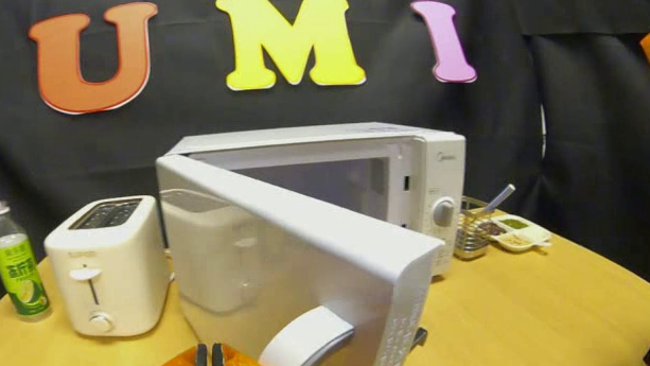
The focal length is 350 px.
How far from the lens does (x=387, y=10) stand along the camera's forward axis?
809mm

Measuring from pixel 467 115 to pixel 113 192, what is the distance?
3.084 ft

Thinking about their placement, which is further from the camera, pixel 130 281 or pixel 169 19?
pixel 169 19

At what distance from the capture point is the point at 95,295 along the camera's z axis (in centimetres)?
29.0

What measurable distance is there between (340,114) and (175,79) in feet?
1.271

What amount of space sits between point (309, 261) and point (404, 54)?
82.8cm

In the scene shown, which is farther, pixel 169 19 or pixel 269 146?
pixel 169 19

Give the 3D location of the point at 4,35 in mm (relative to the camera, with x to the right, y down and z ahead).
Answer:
(-663, -407, 428)

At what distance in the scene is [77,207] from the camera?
576 mm

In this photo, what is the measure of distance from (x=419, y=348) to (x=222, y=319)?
0.230 m

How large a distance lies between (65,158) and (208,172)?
533mm

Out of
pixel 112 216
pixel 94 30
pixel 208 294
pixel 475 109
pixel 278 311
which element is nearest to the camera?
pixel 278 311

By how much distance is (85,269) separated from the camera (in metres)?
0.282

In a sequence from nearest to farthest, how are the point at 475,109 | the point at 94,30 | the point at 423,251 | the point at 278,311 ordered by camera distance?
the point at 423,251 < the point at 278,311 < the point at 94,30 < the point at 475,109

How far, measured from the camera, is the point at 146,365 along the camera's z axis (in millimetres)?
276

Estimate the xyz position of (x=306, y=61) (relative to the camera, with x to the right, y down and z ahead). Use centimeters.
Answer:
(-2.7, -32.3, 75.3)

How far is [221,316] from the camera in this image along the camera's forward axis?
24.7 cm

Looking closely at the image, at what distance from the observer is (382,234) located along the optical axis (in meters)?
0.136

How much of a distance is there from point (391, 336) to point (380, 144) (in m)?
0.321

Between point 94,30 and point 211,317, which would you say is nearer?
point 211,317

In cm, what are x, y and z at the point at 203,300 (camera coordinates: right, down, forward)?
(-10.7, 12.4, 27.9)

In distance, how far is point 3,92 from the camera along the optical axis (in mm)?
452

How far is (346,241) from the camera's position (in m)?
0.132
